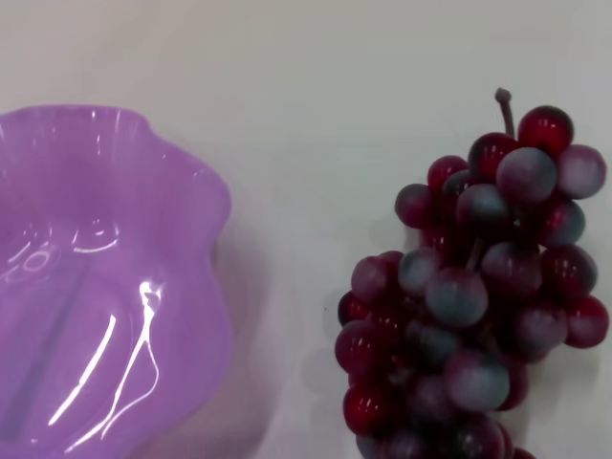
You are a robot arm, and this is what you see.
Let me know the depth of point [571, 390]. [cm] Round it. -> Approximately 22cm.
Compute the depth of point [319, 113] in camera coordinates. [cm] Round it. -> Point [319, 113] sits about 33cm away.
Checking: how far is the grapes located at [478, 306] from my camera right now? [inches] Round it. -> 7in.
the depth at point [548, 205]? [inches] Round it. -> I'd estimate 8in.
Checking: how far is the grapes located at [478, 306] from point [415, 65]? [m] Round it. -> Estimated: 0.19m.
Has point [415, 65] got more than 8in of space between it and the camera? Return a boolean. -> True
